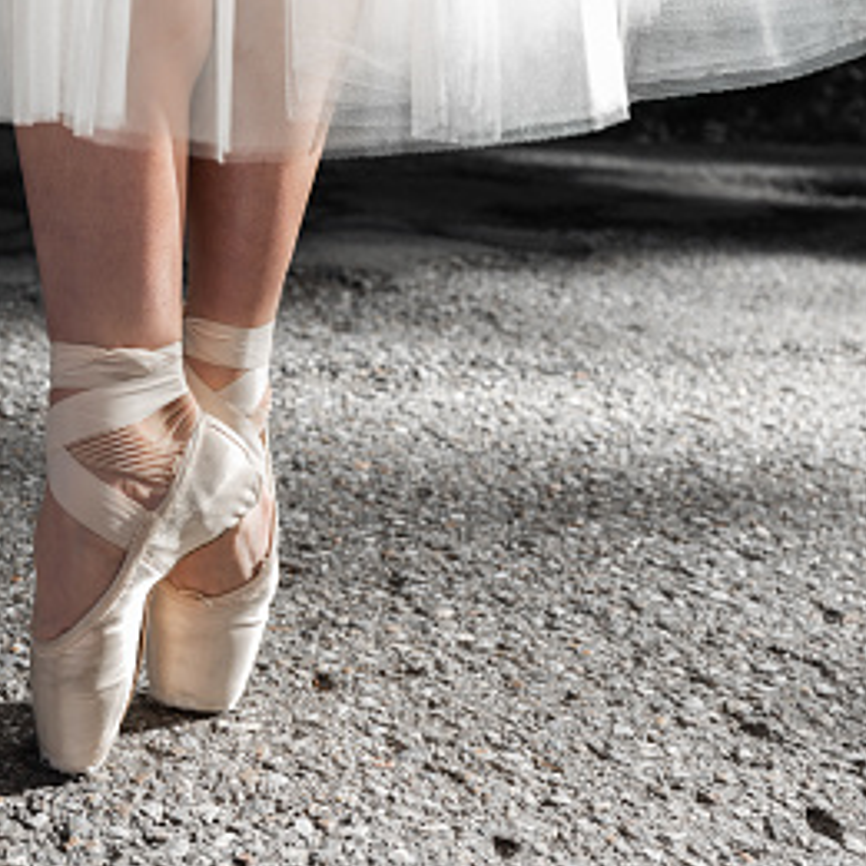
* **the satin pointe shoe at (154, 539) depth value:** 5 feet
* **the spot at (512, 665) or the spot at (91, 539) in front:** the spot at (91, 539)
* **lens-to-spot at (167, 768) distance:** 5 feet
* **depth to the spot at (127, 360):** 5 feet
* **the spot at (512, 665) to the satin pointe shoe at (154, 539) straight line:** 1 foot
